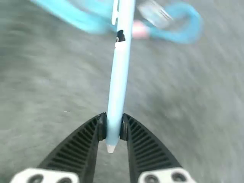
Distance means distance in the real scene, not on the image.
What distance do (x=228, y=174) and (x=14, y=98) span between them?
0.315 meters

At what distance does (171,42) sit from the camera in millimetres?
242

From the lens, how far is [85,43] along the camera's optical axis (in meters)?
0.219

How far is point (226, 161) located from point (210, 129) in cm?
5.6

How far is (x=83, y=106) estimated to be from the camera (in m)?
0.220

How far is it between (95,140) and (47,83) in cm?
13.9

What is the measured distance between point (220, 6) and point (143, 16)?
121mm

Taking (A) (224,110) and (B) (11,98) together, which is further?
(A) (224,110)

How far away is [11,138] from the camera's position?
205 mm

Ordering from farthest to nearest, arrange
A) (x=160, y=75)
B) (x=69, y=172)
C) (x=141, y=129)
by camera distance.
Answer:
(x=160, y=75), (x=141, y=129), (x=69, y=172)

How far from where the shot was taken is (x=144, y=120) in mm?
235

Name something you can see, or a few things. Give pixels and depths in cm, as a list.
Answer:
- light-blue pen [120,65]: 11.8 cm

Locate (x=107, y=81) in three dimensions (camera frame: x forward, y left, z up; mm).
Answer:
(225, 25, 12)

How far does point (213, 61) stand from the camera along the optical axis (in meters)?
0.254

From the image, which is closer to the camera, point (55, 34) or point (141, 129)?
point (141, 129)

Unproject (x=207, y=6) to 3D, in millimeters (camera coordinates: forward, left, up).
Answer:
(253, -120, 124)

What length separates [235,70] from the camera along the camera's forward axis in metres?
0.260

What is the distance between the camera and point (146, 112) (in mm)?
236
